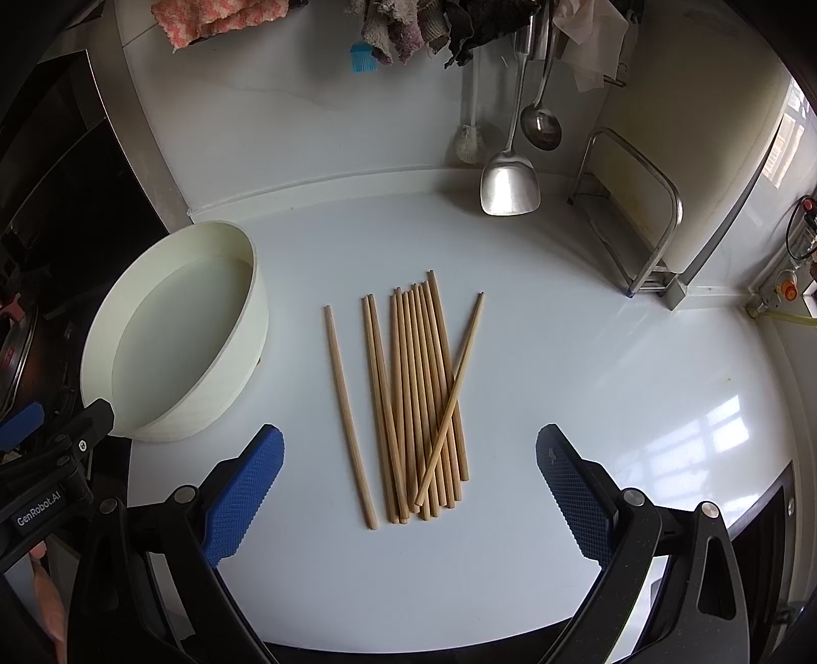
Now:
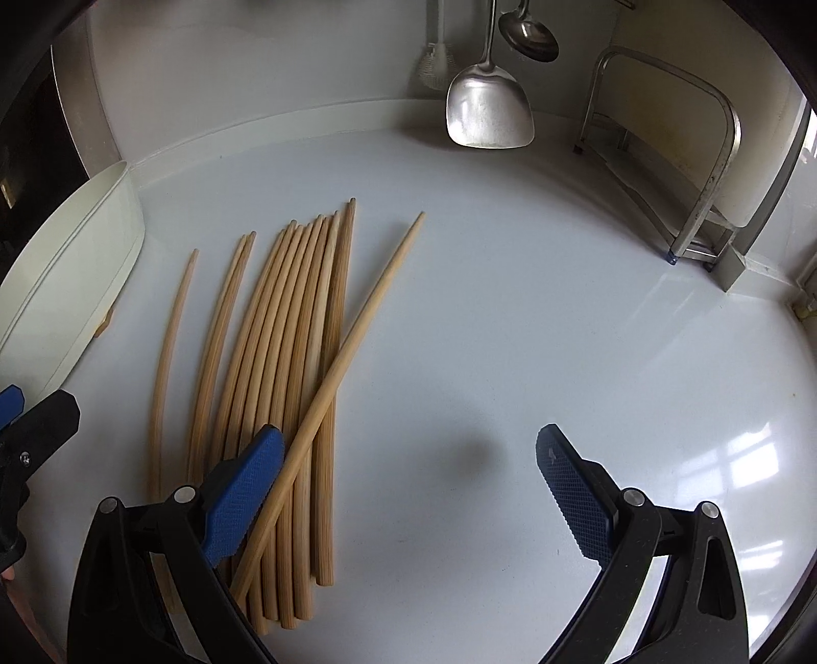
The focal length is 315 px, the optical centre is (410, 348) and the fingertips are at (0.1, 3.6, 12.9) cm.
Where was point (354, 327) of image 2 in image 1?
[459, 362]
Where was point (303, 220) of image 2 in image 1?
[403, 287]
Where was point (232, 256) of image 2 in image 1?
[363, 312]
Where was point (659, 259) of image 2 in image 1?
[621, 295]
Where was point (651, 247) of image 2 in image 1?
[616, 287]
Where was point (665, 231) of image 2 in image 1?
[626, 275]
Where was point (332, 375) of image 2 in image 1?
[454, 392]
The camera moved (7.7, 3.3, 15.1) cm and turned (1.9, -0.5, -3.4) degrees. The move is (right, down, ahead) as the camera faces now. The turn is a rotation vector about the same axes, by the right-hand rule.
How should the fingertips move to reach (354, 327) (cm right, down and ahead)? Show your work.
Same point in image 1: (459, 362)
Lens distortion: small
Corrected for the turn = (459, 362) rotated by (-1.9, 0.5, 3.4) degrees = (461, 375)
Shift in x = 461 - 354 = 107 px
Pixels from centre = 461 - 410 = 51 px
Depth = (focal length * move right - pixels from centre * move ahead) / shift = (315 * 7.7 - 51 * 15.1) / 107 = (2425.5 - 770.1) / 107 = 1655.4 / 107 = 15.5 cm
Right of the camera = (x - centre x) * depth / focal length = (354 - 410) * 15.5 / 315 = -2.8 cm
Down from the camera = (y - centre y) * depth / focal length = (327 - 348) * 15.5 / 315 = -1.0 cm
From the fingertips = (right, down, depth) - fingertips = (-2.8, -1.0, 15.5) - (0.1, 3.6, 12.9) = (-2.9, -4.6, 2.6) cm
Between the fingers? no
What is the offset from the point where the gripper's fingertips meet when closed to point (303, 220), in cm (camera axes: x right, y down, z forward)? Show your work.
Same point in image 1: (403, 287)
Lens distortion: too large to triangulate
Depth ≈ 20.8 cm
Right of the camera ≈ -7.9 cm
Down from the camera ≈ -9.4 cm
From the fingertips = (right, down, depth) - fingertips = (-7.9, -9.4, 20.8) - (0.1, 3.6, 12.9) = (-8.0, -13.0, 7.9) cm
Between the fingers? no
